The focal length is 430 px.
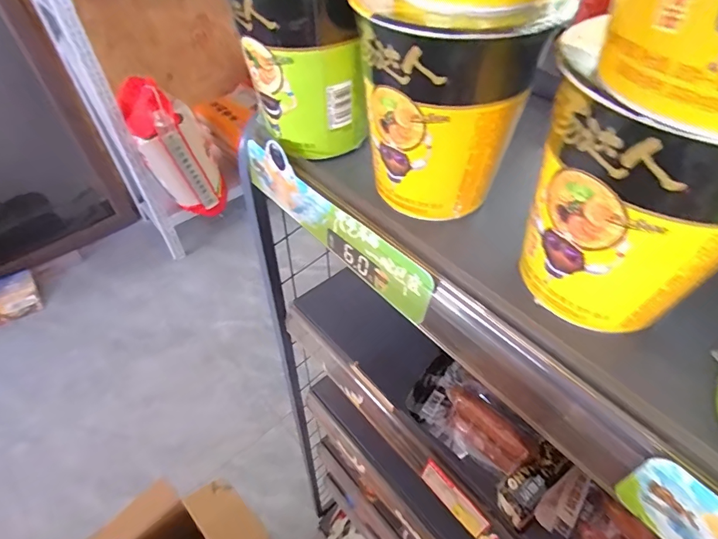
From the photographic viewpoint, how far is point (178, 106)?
5.284 ft

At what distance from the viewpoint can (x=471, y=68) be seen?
0.205 m

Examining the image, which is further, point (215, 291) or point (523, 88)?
point (215, 291)

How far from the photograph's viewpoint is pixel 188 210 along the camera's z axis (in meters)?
1.812

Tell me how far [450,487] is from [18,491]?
69.15 inches

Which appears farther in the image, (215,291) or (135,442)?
(215,291)

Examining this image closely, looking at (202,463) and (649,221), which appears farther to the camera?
(202,463)

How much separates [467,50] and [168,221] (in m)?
1.834

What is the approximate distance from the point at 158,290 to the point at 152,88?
0.786 meters

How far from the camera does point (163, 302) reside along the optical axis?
1733 mm

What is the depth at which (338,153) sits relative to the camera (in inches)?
12.52

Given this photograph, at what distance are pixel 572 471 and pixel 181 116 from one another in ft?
5.525

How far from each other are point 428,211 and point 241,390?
1454 millimetres

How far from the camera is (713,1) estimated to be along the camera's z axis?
10.2cm

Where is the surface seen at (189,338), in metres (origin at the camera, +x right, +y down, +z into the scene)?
(-0.674, 0.274, 1.711)

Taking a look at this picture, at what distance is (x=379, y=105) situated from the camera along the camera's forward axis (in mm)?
230

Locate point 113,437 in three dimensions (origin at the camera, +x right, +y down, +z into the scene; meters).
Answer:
(-0.875, 0.601, 1.536)

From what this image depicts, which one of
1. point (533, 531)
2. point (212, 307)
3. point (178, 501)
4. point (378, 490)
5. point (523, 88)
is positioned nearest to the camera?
point (523, 88)

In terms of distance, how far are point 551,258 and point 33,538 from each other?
1885 mm

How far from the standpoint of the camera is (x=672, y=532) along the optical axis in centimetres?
18.8

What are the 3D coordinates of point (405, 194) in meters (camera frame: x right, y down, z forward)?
(0.029, -0.046, 0.264)

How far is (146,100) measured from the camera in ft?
4.690

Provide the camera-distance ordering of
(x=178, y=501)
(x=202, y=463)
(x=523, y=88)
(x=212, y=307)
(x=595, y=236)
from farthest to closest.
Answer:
1. (x=212, y=307)
2. (x=202, y=463)
3. (x=178, y=501)
4. (x=523, y=88)
5. (x=595, y=236)
